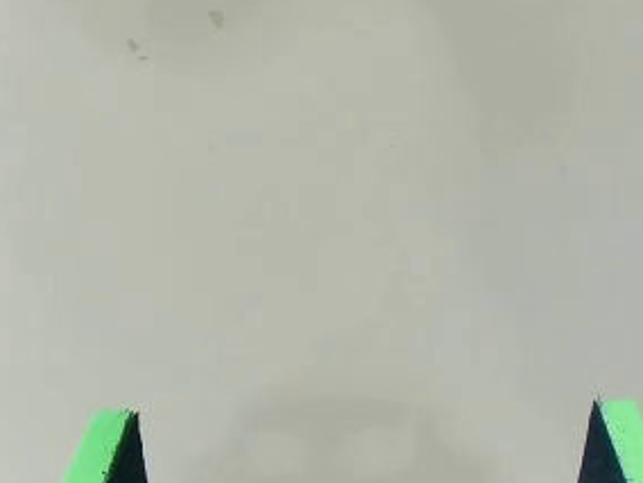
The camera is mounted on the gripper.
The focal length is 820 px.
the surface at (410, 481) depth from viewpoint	44.3 cm.
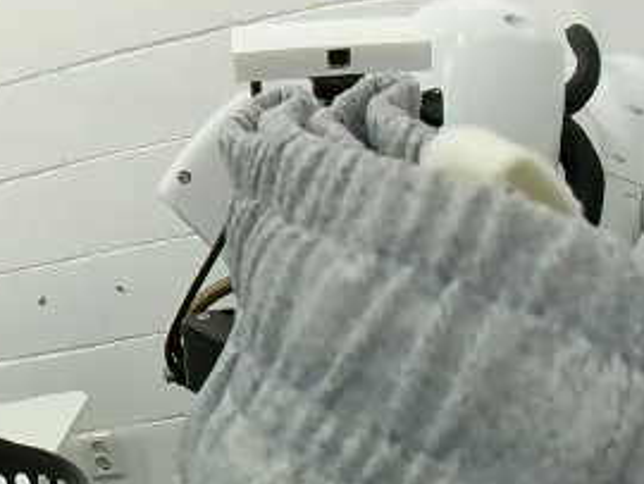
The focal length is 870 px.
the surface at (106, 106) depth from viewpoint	158.6 cm.
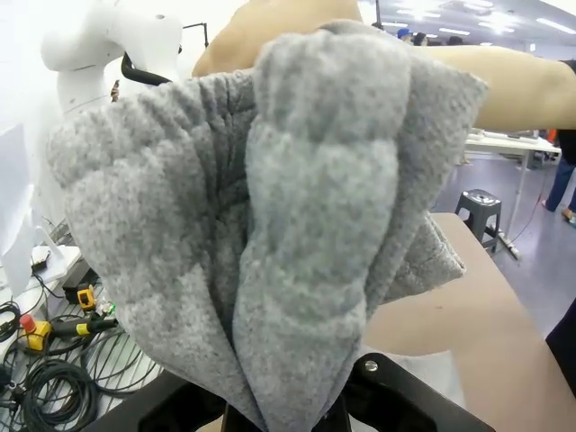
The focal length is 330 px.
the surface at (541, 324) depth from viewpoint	139.8 cm.
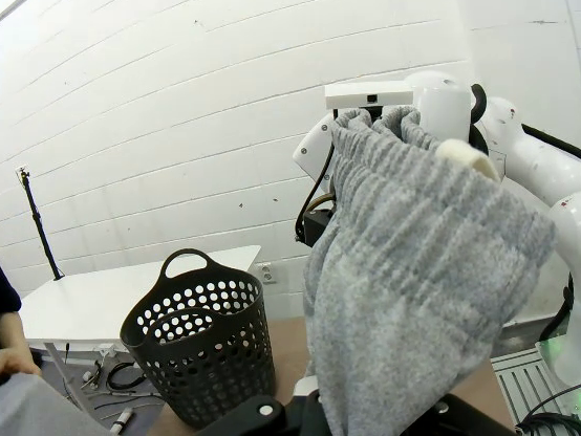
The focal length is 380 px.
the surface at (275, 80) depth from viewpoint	154.7 cm.
